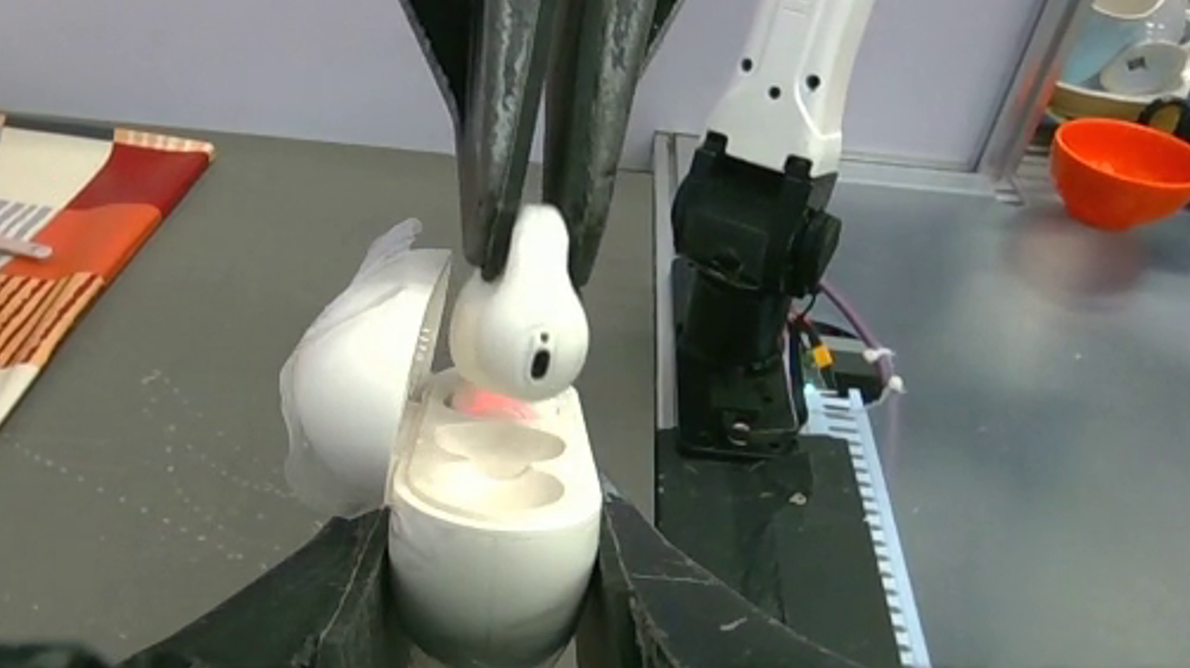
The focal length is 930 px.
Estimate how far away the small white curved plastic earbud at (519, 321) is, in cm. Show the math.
Physical size ≈ 2.1 cm
Opposite edges: (519, 216), (519, 396)
Apparent size = 396 - 216 = 180 px
Distance from the camera = focal length * physical size / apparent size = 930 * 2.1 / 180 = 10.8 cm
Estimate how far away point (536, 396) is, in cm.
10.8
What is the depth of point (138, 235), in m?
0.676
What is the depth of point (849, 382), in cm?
59.4
